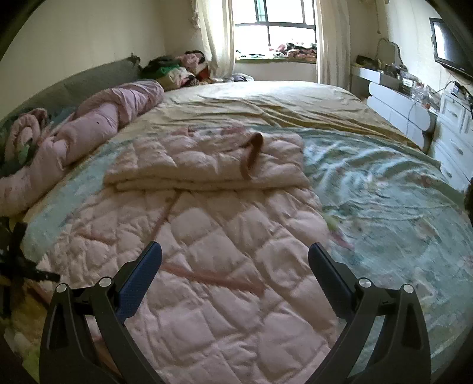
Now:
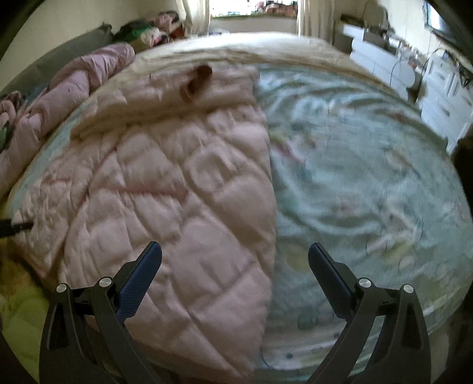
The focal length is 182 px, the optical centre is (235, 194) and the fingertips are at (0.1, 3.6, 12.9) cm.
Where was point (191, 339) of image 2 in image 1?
out of view
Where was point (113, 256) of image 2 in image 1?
[193, 345]
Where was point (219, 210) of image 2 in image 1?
[297, 304]
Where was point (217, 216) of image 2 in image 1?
[295, 309]
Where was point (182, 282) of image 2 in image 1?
[269, 365]
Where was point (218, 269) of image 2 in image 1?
[300, 352]
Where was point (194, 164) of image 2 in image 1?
[268, 258]
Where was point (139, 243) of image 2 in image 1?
[221, 334]
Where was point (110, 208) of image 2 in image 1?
[179, 295]
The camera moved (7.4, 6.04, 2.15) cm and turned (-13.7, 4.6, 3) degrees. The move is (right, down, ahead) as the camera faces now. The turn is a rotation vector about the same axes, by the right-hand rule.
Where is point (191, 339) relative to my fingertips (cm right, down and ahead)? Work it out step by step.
Match in image 1: out of view, so can't triangulate
Estimated depth ≈ 10.7 cm
Right of the camera ≈ -3.5 cm
Down from the camera ≈ 11.5 cm
Offset = (right, down, depth) - fingertips = (-3.5, 11.5, 10.7) - (0.1, 3.6, 12.9) = (-3.6, 7.9, -2.2) cm
Between the fingers? no
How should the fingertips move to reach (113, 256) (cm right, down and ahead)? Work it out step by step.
Match in image 1: (193, 345)
Lens distortion: too large to triangulate
Estimated depth ≈ 14.2 cm
Right of the camera ≈ -12.0 cm
Down from the camera ≈ 6.2 cm
Offset = (right, down, depth) - fingertips = (-12.0, 6.2, 14.2) - (0.1, 3.6, 12.9) = (-12.1, 2.6, 1.3) cm
Between the fingers? no
